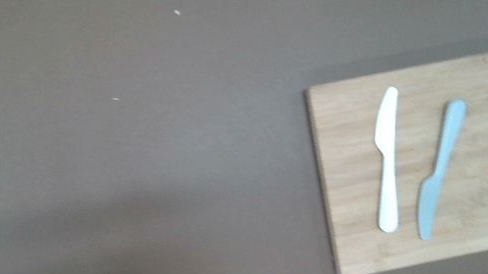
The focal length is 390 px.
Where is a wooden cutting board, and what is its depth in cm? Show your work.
Position in the image: (476, 212)
Opposite edges: (410, 68), (445, 257)
Size in pixels = sqrt((445 - 410)^2 + (257 - 68)^2) = 192 px
Real size ≈ 23.6 cm
Distance = focal length * real size / size in pixels = 390 * 23.6 / 192 = 47.9 cm
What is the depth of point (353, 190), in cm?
46.8
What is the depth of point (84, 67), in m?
0.46
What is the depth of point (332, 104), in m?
0.46
